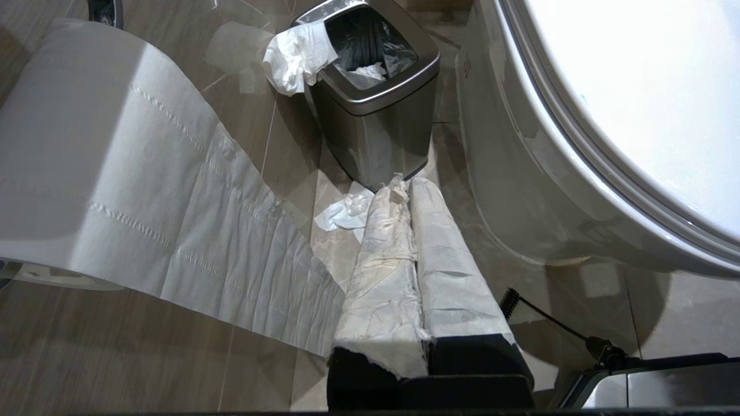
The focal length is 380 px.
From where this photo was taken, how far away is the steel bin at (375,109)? About 0.583 meters.
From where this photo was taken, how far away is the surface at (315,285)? About 0.402 meters.
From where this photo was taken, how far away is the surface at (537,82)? About 0.376 meters.
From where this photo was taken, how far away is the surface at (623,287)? About 0.654 meters.
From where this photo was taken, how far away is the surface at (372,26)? About 0.672 meters.
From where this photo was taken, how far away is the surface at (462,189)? About 0.806 meters.
